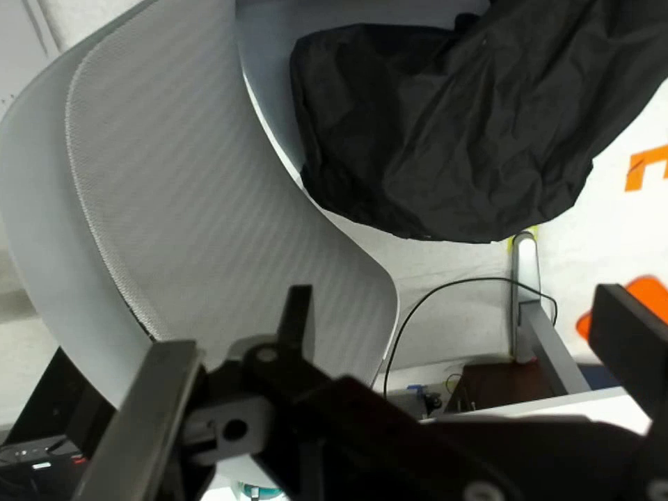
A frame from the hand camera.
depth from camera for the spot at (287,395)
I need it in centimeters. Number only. 9.9
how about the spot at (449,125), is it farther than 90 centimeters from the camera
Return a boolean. false
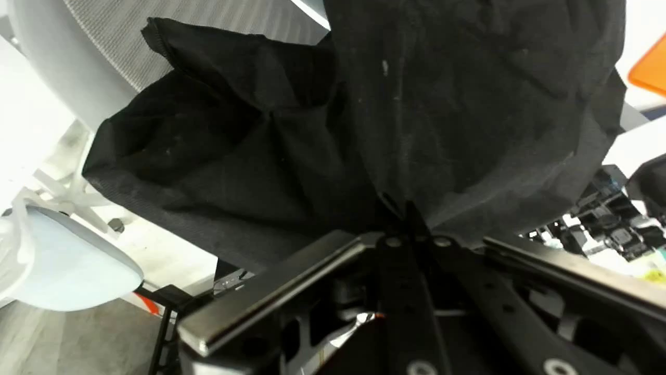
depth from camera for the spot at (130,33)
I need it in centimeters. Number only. 31.8
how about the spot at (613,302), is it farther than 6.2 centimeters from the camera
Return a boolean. true
